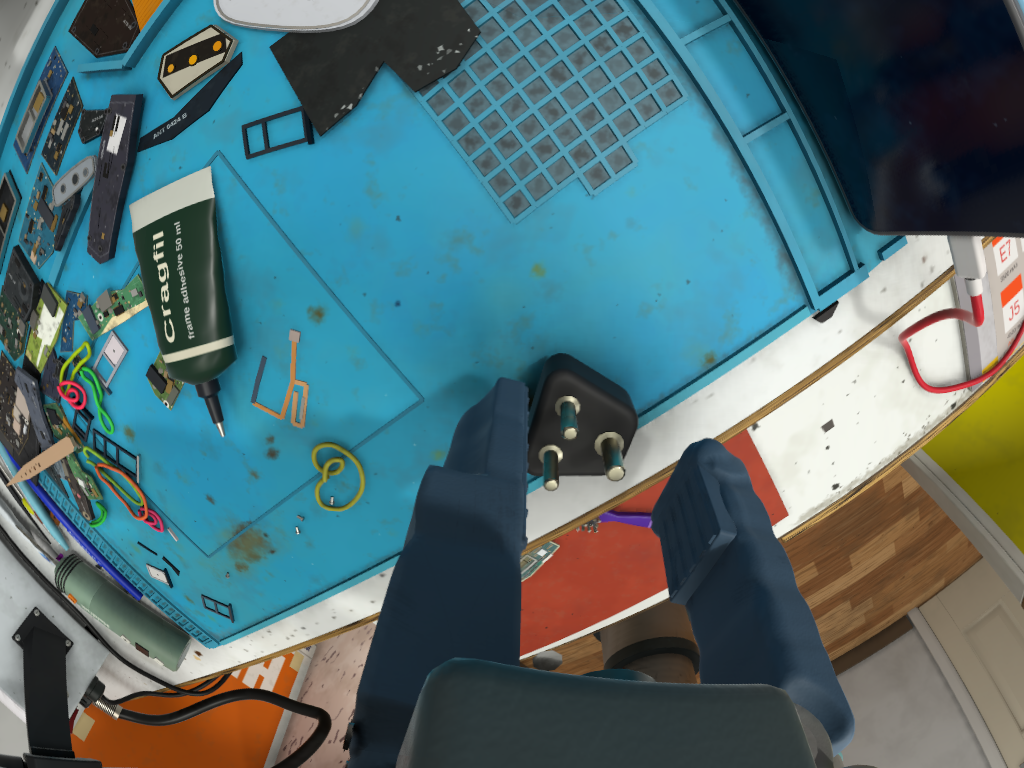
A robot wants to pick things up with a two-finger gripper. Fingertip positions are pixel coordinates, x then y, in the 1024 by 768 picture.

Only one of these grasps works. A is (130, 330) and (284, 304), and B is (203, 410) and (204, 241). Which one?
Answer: A

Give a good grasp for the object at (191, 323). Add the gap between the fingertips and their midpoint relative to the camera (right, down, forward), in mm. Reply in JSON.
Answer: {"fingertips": [[148, 327], [256, 299]], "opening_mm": 59, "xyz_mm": [-119, -26, 153]}

